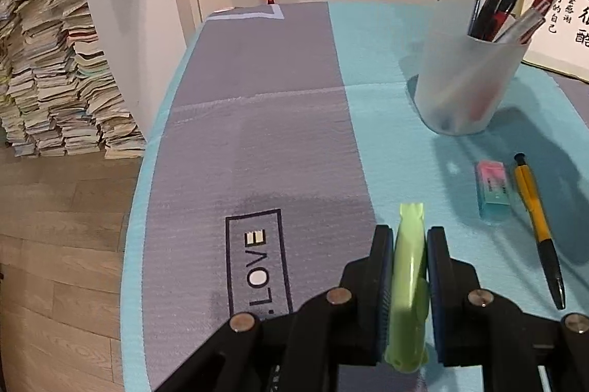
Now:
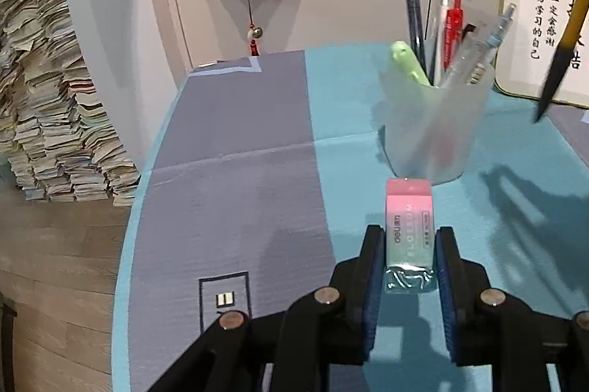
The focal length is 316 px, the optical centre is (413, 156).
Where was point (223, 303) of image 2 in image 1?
[252, 241]
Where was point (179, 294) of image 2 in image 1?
[203, 234]
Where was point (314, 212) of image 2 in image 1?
[347, 153]
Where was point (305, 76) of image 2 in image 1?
[329, 27]
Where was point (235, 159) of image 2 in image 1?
[262, 100]
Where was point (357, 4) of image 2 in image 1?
out of view
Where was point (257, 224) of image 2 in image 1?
[288, 162]
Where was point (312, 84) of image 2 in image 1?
[338, 34]
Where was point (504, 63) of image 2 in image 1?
hidden
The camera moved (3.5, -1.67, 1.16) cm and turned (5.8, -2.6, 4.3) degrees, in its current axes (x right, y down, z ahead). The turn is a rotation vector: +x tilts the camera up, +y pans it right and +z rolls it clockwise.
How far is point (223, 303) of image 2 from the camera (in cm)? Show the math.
Match in image 1: (252, 241)
Lens distortion: too large to triangulate
Estimated depth ≈ 16.1 cm
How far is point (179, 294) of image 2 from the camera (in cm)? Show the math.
Match in image 1: (203, 234)
Lens distortion: too large to triangulate
Estimated depth ≈ 15.6 cm
